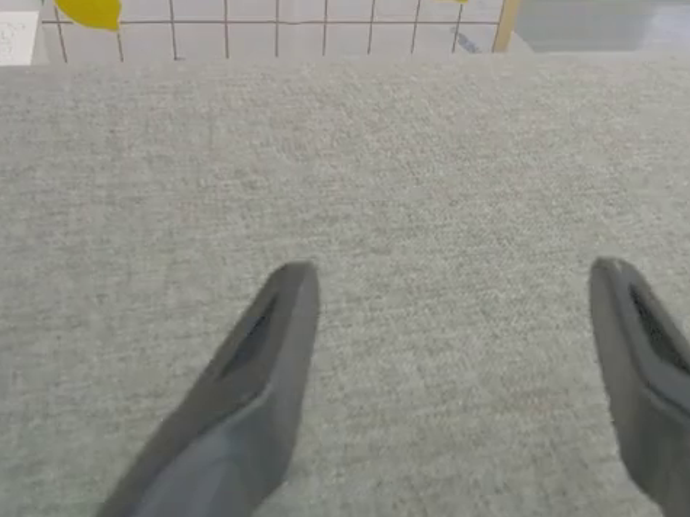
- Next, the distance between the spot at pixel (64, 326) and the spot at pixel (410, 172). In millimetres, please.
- About 81 mm
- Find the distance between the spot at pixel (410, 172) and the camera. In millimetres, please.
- About 165 mm
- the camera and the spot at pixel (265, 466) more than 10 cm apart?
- No
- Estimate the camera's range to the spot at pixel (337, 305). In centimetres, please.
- About 13.0 cm
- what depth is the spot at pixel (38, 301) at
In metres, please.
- About 0.128 m
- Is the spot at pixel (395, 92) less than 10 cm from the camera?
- No
